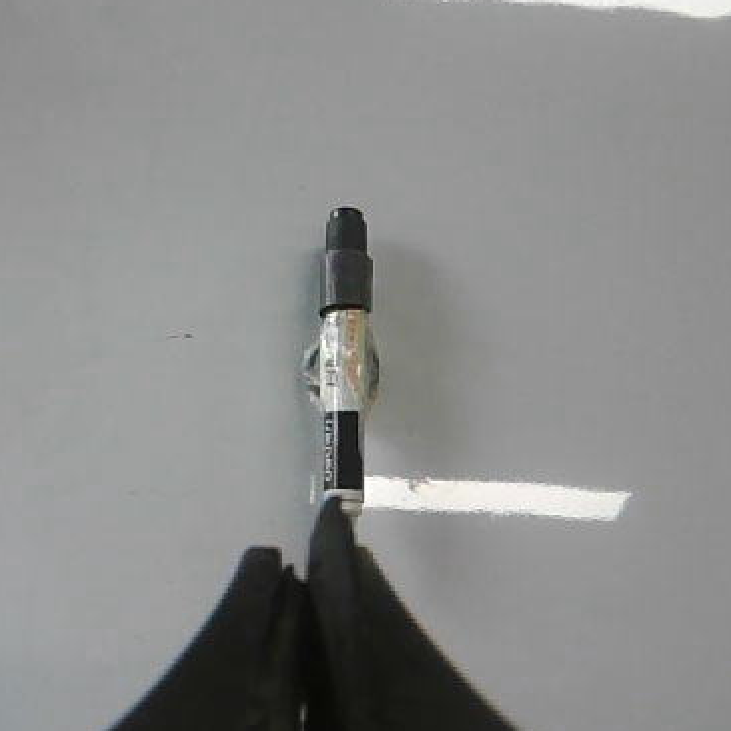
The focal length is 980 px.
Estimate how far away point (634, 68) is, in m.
0.415
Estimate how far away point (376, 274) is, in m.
0.387
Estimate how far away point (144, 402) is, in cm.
37.1
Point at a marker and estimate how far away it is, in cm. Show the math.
Position in the image: (342, 368)
Opposite edges: (308, 362), (378, 362)
Apparent size = 378 - 308 = 70 px
Real size ≈ 2.7 cm
Depth = focal length × real size / apparent size = 980 × 2.7 / 70 = 37.8 cm
